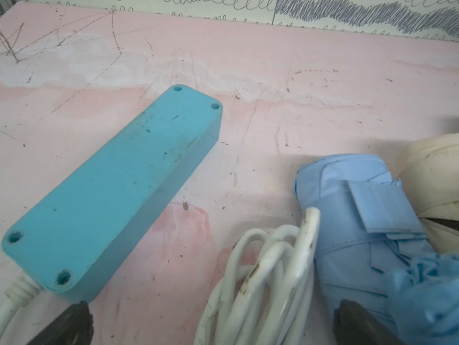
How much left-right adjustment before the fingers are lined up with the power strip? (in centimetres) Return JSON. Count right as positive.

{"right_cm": -5.7}

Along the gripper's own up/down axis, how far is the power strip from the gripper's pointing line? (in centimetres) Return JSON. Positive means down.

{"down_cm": -1.1}

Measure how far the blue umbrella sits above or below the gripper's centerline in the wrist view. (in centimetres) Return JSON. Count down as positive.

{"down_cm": -0.5}

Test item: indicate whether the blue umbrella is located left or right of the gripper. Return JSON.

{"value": "right"}

